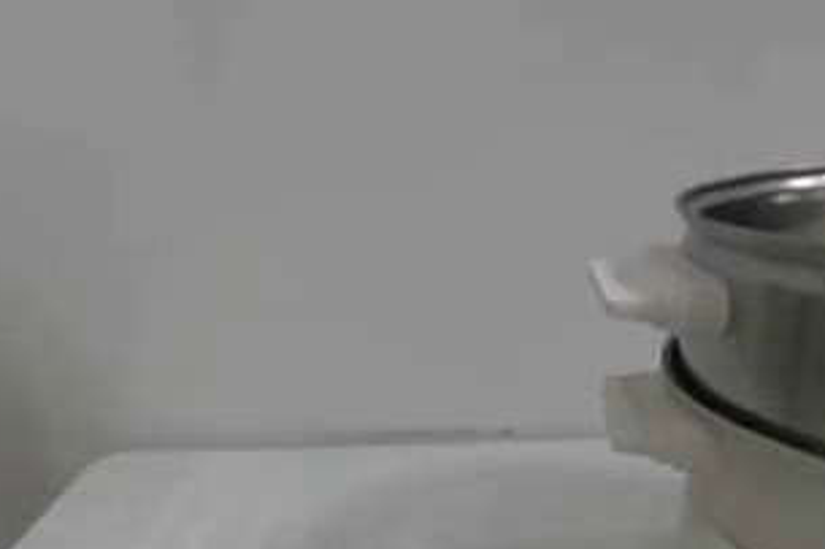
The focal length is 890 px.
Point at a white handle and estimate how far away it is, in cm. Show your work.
Position in the image: (655, 288)
Endpoints: (599, 290), (726, 290)
Apparent span = 726 − 599 = 127 px
Actual span ≈ 4.8 cm
Distance = focal length × actual span / apparent span = 890 × 4.8 / 127 = 33.6 cm
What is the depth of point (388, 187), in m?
0.664
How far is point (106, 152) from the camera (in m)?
0.676
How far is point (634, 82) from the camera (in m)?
0.621
